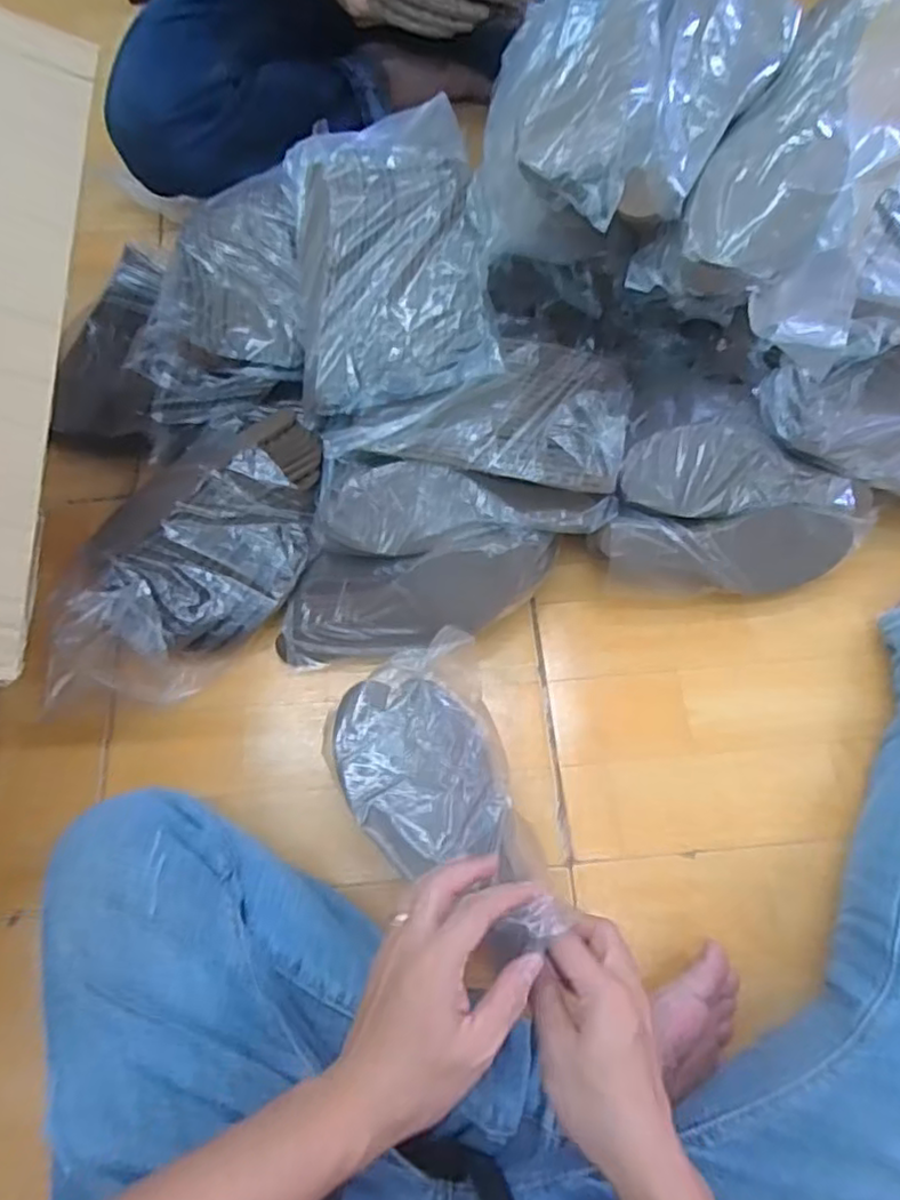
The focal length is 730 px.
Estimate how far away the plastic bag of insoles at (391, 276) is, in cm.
65.3
